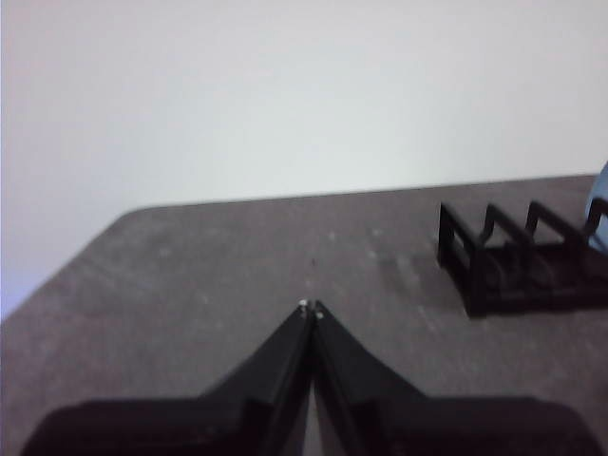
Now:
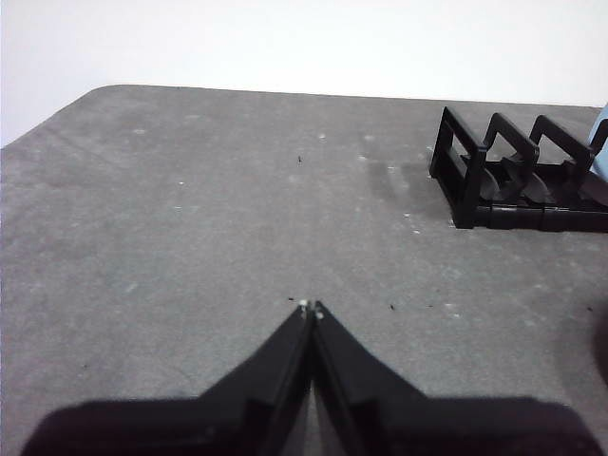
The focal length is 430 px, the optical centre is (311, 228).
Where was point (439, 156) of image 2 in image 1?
[443, 247]
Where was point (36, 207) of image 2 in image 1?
[76, 341]
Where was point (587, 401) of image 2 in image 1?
out of view
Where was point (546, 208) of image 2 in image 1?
[554, 290]
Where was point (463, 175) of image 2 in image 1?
[467, 267]
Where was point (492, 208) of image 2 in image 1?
[501, 296]
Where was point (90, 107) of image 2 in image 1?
[120, 233]
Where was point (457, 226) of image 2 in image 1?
[470, 317]
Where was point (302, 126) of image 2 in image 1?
[313, 228]
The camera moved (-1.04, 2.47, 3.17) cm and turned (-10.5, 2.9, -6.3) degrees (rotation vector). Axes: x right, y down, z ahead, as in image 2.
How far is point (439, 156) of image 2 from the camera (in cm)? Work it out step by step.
In image 1: (443, 247)
Lens distortion: small
Without the rotation = (443, 247) rotated by (10.5, -2.9, 6.3) degrees = (422, 181)
Shift in y = 181 - 156 = 25 px
Pixels from centre = 181 - 228 = -47 px
Depth = (focal length · move down - pixels from centre · move ahead) / shift = (430 · 2.47 - (-47) · 3.17) / 25 = (1062.1 - (-148.99)) / 25 = 1211.09 / 25 = 48.4 cm
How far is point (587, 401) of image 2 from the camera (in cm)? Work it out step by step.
In image 1: out of view, so can't triangulate
Depth by eye ≈ 24.8 cm
